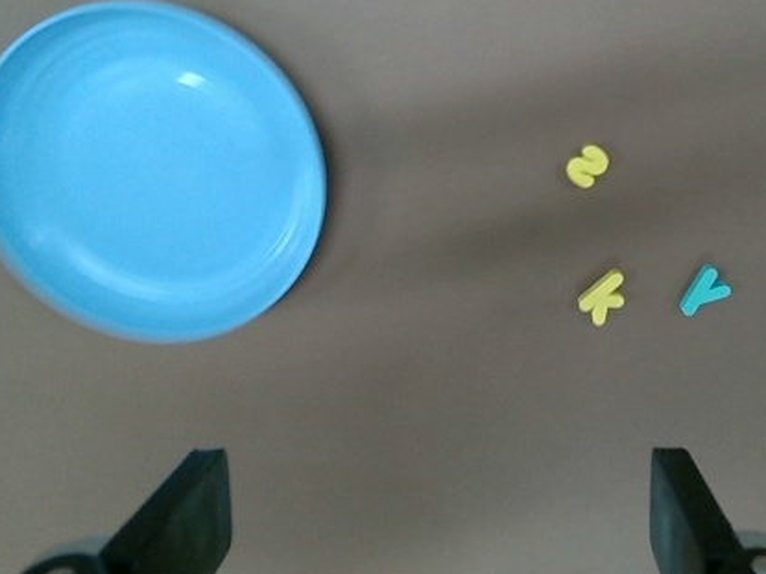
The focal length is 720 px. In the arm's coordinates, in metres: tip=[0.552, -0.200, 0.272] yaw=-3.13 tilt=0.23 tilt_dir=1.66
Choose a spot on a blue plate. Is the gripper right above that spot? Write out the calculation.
Blue plate: at (148, 170)
Spot straight below the gripper: (460, 154)
Offset right in the image: about -0.185 m
Offset up in the image: about -0.003 m
Image right, in the arm's axes = (cos(yaw), sin(yaw)) = (cos(-3.13), sin(-3.13)) = (-1.000, -0.012)
Image up, in the arm's axes = (-sin(yaw), cos(yaw)) = (0.012, -1.000)
Move = offset right * image right + offset up * image up = -0.185 * (-1.000, -0.012) + (-0.003) * (0.012, -1.000) = (0.185, 0.005) m
New position = tip + move = (0.552, -0.200) + (0.185, 0.005) = (0.737, -0.195) m
Distance to move = sqrt(0.185^2 + 0.005^2) = 0.185 m
Lined up (within 0.02 m)? 0.185 >= 0.02, so no
